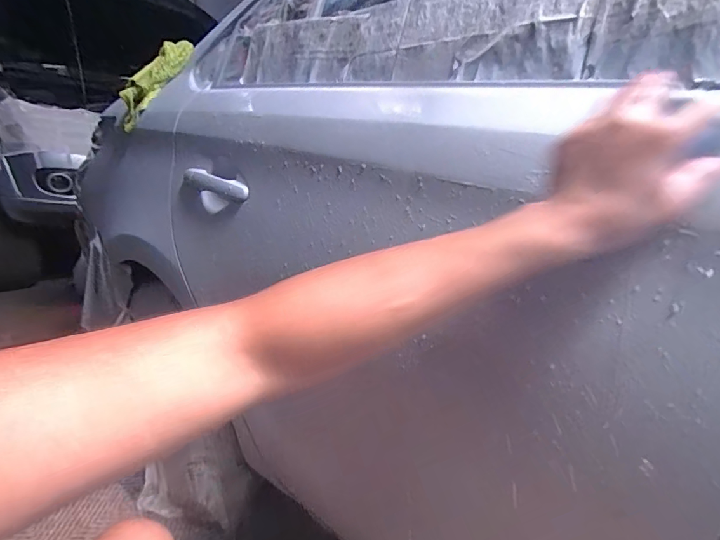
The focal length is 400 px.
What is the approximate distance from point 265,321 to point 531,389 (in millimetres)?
296

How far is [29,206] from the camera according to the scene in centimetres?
189.0

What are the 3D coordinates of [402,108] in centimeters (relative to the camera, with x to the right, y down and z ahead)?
(5.5, -20.8, 52.0)

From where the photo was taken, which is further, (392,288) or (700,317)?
(700,317)

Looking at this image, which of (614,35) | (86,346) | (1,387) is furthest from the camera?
(614,35)

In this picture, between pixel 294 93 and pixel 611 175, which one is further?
pixel 294 93

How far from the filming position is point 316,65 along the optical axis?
0.68m

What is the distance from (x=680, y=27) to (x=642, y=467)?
396mm

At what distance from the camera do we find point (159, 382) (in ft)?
0.71

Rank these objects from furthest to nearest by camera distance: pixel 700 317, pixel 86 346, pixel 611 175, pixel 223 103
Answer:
pixel 223 103 > pixel 700 317 > pixel 611 175 > pixel 86 346

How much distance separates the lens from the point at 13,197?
1844mm

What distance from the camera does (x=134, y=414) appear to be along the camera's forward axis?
20.3 cm

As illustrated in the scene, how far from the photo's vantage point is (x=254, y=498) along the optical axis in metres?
0.97

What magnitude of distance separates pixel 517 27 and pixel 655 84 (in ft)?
0.74

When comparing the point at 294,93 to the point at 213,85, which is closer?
the point at 294,93

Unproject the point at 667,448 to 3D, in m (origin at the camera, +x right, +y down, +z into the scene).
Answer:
(0.256, 0.148, 0.337)

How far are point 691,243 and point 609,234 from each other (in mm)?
106

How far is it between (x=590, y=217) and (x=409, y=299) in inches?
5.35

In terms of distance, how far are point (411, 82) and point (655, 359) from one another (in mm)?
429

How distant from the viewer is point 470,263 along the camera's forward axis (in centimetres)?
28.1

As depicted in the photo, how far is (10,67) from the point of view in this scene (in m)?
1.97

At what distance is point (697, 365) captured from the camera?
323mm

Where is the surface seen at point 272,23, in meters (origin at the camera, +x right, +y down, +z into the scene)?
(-0.169, -0.473, 0.778)
